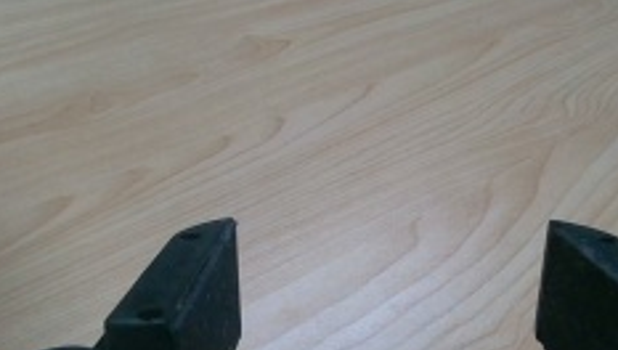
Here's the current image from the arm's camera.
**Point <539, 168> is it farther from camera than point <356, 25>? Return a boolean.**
False

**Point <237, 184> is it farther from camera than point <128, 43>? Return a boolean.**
False

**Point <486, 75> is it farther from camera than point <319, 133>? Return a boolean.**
True

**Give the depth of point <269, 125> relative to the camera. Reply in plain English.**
About 31.8 cm from the camera.

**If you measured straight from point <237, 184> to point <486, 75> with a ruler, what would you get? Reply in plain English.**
About 18.5 cm apart.

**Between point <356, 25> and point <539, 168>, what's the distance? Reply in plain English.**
approx 15.9 cm

